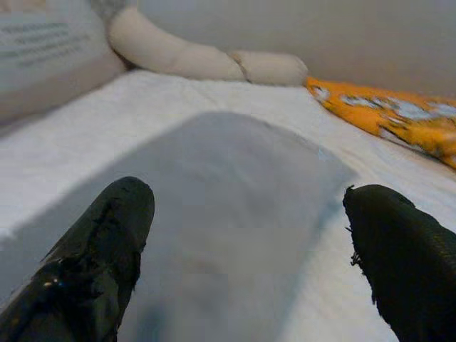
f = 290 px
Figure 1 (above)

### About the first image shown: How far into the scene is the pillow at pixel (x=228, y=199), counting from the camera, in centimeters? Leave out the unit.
24.6

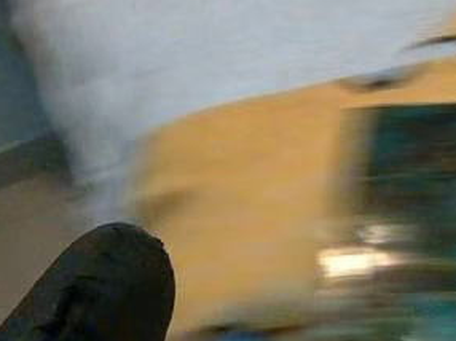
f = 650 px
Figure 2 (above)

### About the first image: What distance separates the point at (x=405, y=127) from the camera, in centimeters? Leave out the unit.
70.1

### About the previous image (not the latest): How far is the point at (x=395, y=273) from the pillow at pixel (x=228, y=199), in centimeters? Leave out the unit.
17.6

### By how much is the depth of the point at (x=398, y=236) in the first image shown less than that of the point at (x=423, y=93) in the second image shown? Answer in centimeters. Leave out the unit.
23.2

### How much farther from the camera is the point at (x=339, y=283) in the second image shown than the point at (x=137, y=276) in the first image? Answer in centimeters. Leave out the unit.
15.9

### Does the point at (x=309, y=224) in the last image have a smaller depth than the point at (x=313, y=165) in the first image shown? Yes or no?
Yes

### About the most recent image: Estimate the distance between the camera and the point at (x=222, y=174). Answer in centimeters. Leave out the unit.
34.0

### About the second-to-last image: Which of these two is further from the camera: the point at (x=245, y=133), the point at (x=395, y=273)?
point at (x=245, y=133)

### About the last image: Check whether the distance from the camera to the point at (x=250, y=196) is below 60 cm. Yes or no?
Yes

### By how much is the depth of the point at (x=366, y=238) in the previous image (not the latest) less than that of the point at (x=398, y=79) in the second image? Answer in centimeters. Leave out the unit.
24.4

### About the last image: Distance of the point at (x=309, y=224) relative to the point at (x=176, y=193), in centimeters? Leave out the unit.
11.1

